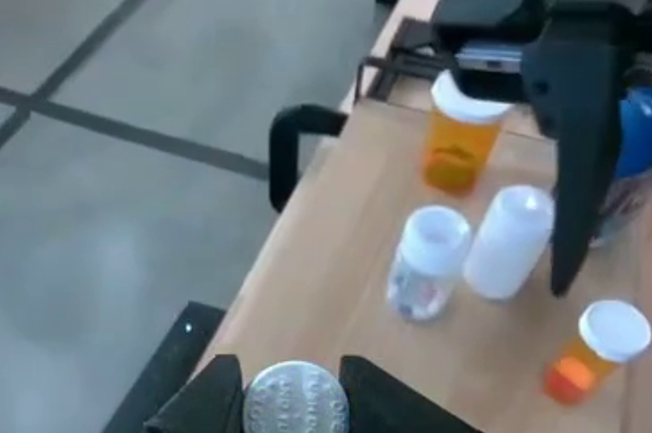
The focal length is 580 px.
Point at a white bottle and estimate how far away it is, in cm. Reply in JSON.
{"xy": [513, 240], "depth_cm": 28.9}
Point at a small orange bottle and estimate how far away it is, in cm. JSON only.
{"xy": [615, 335], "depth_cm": 24.3}
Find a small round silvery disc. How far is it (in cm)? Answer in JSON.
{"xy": [292, 398], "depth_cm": 9.8}
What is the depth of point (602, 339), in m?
0.243
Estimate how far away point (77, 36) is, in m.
2.285
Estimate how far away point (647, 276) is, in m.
0.500
